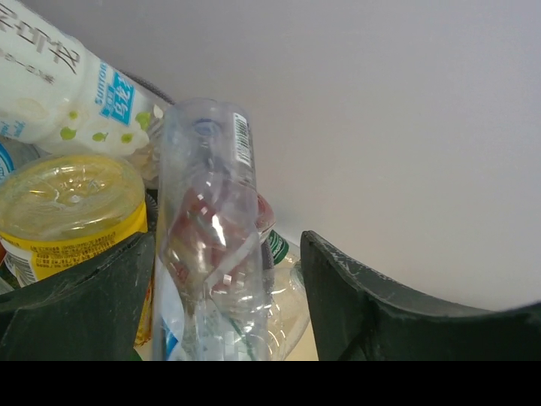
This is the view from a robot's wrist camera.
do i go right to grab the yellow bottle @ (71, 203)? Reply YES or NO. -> NO
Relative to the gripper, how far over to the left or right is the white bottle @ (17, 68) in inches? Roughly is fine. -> Approximately 4 inches to the left.
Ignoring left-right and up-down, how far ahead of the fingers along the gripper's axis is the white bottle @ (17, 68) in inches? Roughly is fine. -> 2 inches in the pointing direction.
